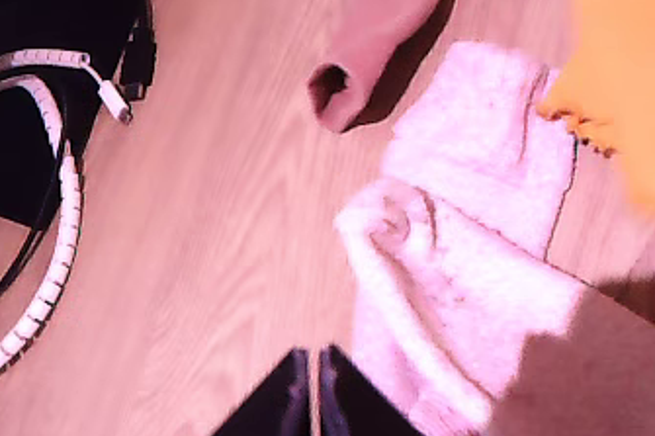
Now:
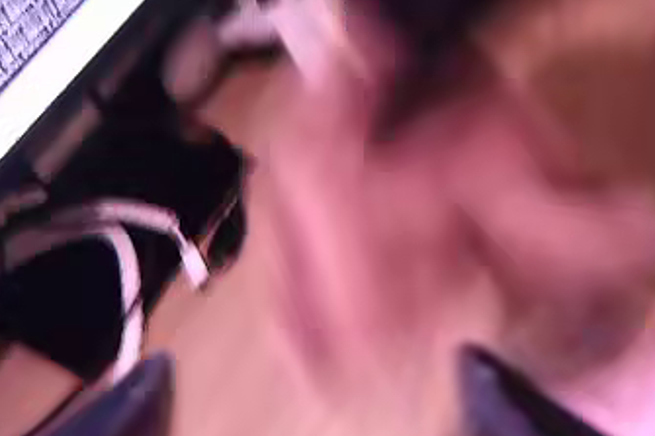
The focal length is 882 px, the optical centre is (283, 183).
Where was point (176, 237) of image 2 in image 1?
[88, 73]
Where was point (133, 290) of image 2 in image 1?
[59, 133]
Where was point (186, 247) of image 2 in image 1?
[99, 80]
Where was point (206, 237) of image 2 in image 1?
[117, 65]
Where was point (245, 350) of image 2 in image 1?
[172, 172]
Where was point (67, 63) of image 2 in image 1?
out of view
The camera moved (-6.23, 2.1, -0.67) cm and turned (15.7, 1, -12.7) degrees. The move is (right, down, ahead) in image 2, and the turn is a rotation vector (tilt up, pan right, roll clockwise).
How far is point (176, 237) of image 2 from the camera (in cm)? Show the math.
Same point in image 1: (88, 73)
Lens distortion: small
Corrected for the turn = (88, 73) rotated by (-15.7, -1, 12.7) degrees = (75, 272)
Shift in x = 75 − 176 = -101 px
Pixels from centre = 75 − 283 = -208 px
Depth = (focal length × move right − pixels from centre × move ahead) ÷ shift = (882 × (-6.23) − (-208) × (-0.67)) ÷ (-101) = (-5494.86 − 139.36) ÷ (-101) = -5634.22 ÷ (-101) = 55.8 cm
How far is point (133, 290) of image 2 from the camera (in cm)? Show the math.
Same point in image 1: (59, 133)
Lens distortion: small
Corrected for the turn = (59, 133) rotated by (-15.7, -1, 12.7) degrees = (29, 325)
Shift in x = 29 − 133 = -104 px
Pixels from centre = 29 − 283 = -254 px
Depth = (focal length × move right − pixels from centre × move ahead) ÷ shift = (882 × (-6.23) − (-254) × (-0.67)) ÷ (-104) = (-5494.86 − 170.18) ÷ (-104) = -5665.04 ÷ (-104) = 54.5 cm
